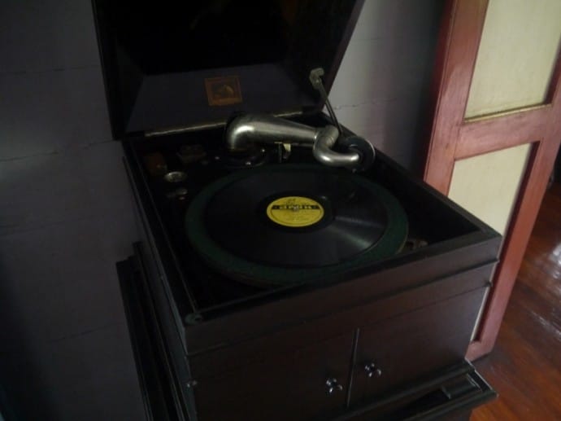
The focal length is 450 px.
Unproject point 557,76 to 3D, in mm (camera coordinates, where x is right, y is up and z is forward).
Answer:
(850, 410, 1381)

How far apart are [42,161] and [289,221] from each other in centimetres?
59

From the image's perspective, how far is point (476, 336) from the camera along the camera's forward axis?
1846mm

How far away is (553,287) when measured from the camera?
7.45ft

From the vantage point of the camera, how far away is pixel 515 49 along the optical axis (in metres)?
1.30

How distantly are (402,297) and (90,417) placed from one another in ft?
3.79

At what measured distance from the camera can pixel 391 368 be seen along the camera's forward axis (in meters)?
0.76

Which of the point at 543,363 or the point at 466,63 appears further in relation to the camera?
the point at 543,363

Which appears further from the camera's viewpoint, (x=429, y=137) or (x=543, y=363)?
(x=543, y=363)

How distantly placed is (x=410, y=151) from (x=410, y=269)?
918 millimetres

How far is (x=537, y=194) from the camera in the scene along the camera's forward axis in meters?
1.61

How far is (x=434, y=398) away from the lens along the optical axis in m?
0.82

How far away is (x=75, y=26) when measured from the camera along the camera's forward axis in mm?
895

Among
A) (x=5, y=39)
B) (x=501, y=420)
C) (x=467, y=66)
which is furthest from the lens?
(x=501, y=420)

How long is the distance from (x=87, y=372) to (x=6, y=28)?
926 mm

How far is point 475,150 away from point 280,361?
105 cm

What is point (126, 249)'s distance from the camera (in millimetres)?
1167

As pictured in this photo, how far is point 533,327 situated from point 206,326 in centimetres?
197

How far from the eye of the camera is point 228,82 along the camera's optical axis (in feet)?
3.31

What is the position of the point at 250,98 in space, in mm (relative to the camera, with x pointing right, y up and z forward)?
(-70, 257, 1038)

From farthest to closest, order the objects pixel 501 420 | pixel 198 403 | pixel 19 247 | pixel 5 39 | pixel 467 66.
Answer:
pixel 501 420, pixel 467 66, pixel 19 247, pixel 5 39, pixel 198 403

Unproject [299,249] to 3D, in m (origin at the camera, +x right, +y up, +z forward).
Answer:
(0.03, -0.06, 0.71)

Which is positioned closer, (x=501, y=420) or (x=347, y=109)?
(x=347, y=109)
